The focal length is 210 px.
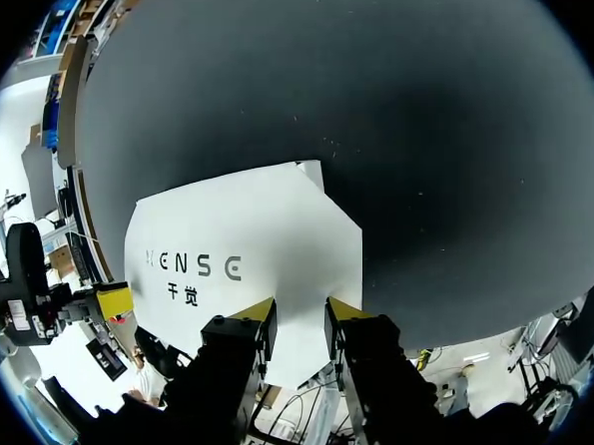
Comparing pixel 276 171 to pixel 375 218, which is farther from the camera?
pixel 375 218

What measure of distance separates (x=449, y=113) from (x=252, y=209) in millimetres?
154

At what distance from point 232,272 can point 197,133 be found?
14.5 centimetres

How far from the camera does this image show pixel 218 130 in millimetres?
172

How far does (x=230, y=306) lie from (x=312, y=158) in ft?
0.396

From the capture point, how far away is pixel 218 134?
0.569 feet

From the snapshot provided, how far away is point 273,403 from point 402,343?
1543 millimetres

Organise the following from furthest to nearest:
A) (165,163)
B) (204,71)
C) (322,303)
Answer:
(165,163) → (204,71) → (322,303)

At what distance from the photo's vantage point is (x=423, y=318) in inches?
6.09

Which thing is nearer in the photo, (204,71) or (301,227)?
(301,227)

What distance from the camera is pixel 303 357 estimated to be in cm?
11.8

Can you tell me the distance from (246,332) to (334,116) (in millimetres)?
143

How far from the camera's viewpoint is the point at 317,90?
13.3cm

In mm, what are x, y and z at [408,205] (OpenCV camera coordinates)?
(80, -13, 135)

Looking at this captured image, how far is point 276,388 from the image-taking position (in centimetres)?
115.3

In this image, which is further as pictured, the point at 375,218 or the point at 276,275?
the point at 375,218

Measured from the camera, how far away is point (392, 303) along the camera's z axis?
162 millimetres

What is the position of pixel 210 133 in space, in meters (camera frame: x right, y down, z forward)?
(-0.083, -0.085, 0.176)

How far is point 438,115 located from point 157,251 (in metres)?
0.257

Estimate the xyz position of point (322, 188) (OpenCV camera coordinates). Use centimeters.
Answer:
(1.8, -2.5, 14.8)

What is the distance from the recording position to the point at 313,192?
12.0cm

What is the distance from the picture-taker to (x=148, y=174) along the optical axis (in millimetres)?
229

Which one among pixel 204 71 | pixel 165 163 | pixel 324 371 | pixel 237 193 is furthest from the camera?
pixel 324 371
